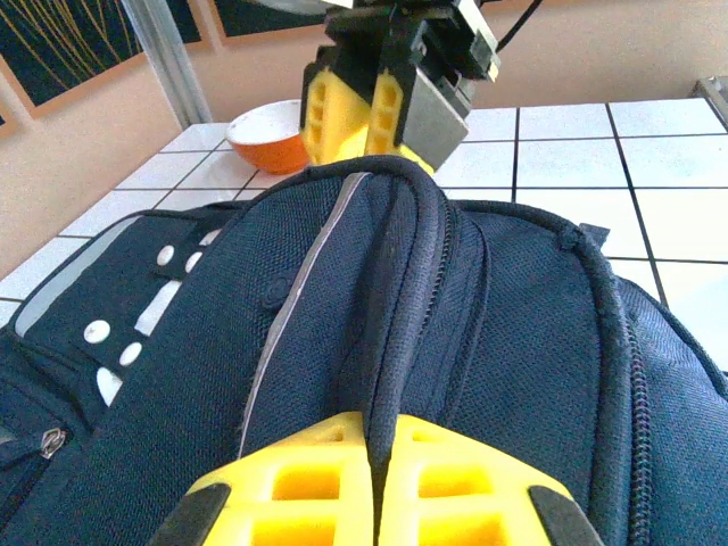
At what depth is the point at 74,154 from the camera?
0.575 meters

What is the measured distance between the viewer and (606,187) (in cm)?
40.8

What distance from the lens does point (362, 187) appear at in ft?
0.420

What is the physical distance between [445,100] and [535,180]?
0.240 meters

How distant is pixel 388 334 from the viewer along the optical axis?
86mm

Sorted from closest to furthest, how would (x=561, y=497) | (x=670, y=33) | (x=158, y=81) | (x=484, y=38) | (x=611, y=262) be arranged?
(x=561, y=497), (x=484, y=38), (x=611, y=262), (x=670, y=33), (x=158, y=81)

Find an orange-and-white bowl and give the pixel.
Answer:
(267, 133)

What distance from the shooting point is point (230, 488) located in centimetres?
6.4

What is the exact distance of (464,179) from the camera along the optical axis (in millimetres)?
460

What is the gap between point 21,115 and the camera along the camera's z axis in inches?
20.14

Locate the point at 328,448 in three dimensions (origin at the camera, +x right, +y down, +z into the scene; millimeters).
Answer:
(-6, 29, 75)

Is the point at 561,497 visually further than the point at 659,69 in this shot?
No

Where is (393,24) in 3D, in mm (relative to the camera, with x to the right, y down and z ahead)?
(15, -123, 220)

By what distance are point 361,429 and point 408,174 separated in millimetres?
68

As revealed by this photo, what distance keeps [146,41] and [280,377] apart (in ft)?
2.412

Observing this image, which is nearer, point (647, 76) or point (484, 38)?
point (484, 38)

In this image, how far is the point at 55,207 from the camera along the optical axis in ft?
1.811
